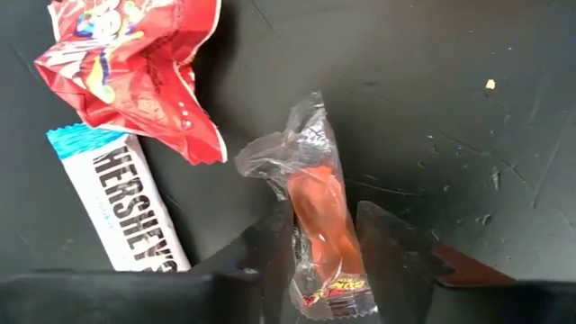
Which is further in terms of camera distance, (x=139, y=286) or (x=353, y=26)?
(x=353, y=26)

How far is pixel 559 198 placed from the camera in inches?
4.04

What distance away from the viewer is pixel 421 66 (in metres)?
0.101

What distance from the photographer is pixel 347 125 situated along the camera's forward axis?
0.349ft

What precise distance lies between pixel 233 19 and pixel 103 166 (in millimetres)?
75

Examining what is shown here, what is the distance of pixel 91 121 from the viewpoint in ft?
0.289

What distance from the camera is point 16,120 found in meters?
0.121

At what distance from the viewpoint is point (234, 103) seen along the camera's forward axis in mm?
110

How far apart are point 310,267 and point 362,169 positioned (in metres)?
0.040

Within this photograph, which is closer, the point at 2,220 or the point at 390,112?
the point at 390,112

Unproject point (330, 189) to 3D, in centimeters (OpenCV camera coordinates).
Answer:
(1.3, 0.8, 9.5)

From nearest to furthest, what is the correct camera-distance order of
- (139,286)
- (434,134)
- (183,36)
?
(139,286) → (183,36) → (434,134)

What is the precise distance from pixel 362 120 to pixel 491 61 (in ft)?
0.155

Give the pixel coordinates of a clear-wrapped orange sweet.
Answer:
(310,152)

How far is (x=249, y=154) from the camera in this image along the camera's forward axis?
0.106m

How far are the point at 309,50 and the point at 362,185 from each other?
0.174 ft

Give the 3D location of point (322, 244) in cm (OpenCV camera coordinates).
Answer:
(1.1, 2.6, 9.6)

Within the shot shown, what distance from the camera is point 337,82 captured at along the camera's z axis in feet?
0.343
